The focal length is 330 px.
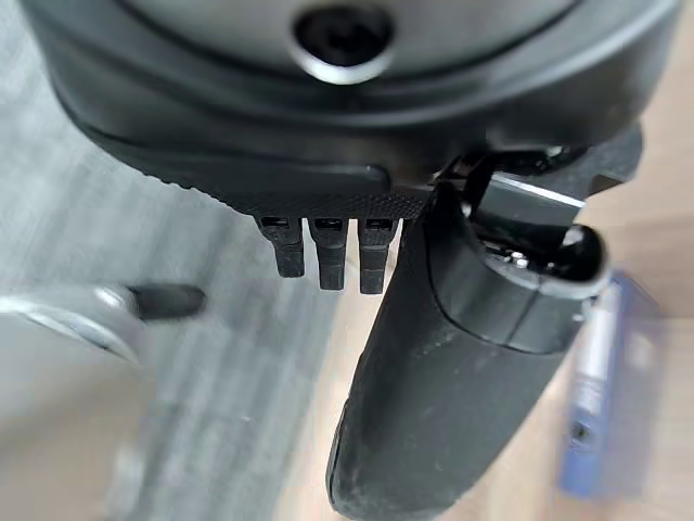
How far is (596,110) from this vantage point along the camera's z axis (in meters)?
0.047

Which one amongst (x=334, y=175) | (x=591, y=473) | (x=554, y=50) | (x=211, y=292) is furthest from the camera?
(x=211, y=292)

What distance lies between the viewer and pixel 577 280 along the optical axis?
5.3cm

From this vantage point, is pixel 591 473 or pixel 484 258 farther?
pixel 591 473

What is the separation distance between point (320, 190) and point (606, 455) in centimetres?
29.9

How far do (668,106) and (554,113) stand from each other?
20.6 cm

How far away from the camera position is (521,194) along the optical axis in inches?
2.08

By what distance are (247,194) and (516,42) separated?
0.060 metres

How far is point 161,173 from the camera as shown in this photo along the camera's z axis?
0.213ft

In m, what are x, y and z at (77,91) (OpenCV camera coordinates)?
(-0.042, -0.027, 0.048)

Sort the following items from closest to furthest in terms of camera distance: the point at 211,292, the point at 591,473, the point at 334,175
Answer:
the point at 334,175 → the point at 591,473 → the point at 211,292

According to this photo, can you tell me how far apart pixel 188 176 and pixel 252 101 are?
0.027 m

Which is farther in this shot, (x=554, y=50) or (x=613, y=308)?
(x=613, y=308)

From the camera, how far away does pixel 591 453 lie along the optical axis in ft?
0.792

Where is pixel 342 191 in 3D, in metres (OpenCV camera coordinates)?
(-0.004, -0.017, 0.069)

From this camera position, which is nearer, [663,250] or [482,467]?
[482,467]

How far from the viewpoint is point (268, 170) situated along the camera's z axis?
6.2 centimetres

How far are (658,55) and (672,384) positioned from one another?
0.326m

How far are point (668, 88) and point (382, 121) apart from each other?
220mm

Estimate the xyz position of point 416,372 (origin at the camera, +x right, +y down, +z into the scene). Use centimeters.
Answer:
(1.0, 1.9, 6.2)

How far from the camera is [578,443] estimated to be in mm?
242

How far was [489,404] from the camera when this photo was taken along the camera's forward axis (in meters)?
0.061

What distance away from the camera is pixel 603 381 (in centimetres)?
24.5
